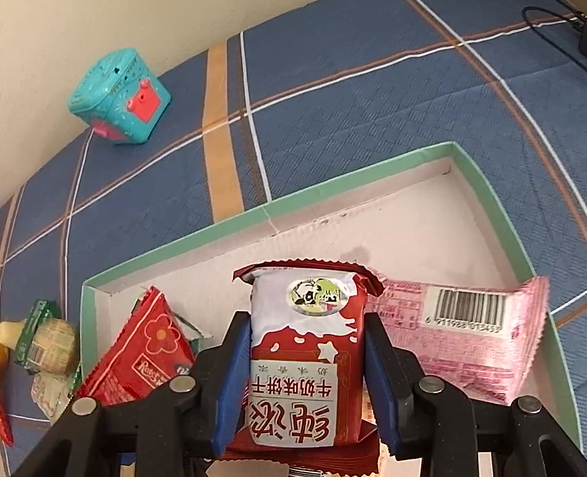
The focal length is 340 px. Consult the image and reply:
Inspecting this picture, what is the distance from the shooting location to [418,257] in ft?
0.604

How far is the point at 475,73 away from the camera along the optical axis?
0.712 feet

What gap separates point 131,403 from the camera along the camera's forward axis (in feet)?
0.246

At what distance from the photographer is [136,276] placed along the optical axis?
0.781 feet

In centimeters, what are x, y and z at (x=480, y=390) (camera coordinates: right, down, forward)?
(8.1, 6.7, 12.0)

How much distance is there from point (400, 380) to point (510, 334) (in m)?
0.076

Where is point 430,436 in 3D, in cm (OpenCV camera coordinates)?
(3.1, 4.6, 6.4)

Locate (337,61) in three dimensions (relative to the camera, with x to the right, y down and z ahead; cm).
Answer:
(3.8, -15.7, 26.8)

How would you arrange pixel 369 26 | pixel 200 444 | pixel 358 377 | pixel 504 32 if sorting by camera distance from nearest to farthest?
pixel 200 444 < pixel 358 377 < pixel 504 32 < pixel 369 26

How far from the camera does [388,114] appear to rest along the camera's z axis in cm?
22.7

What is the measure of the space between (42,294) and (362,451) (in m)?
0.370

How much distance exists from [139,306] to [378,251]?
5.35 inches

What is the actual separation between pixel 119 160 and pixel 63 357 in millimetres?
217

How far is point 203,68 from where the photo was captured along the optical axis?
13.52 inches

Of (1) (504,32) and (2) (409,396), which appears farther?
(1) (504,32)

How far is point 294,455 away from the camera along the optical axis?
9.9 cm

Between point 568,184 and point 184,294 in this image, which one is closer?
point 568,184

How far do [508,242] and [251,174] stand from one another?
18.1 cm

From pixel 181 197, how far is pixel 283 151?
0.092 metres

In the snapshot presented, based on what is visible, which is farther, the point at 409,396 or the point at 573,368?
the point at 573,368

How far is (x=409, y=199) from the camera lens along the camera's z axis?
7.82 inches

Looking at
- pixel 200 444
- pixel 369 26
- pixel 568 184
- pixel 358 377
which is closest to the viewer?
pixel 200 444

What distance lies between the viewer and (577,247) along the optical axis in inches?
5.86
